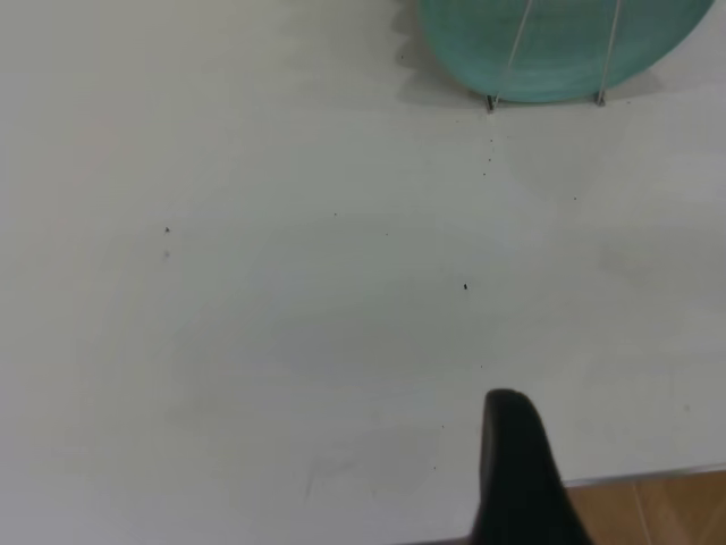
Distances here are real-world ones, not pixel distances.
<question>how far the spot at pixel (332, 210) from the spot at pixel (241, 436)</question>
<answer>Straight line: 170mm.</answer>
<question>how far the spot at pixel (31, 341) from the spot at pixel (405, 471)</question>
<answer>Straight line: 261mm.</answer>
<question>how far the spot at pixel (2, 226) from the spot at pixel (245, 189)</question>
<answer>Straight line: 175mm.</answer>
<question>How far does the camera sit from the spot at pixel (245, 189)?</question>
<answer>The camera is 510mm from the spot at pixel (245, 189).</answer>
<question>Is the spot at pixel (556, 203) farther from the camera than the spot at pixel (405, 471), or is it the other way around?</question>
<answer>That would be the spot at pixel (556, 203).</answer>
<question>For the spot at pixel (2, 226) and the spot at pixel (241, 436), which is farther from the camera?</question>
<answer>the spot at pixel (2, 226)</answer>
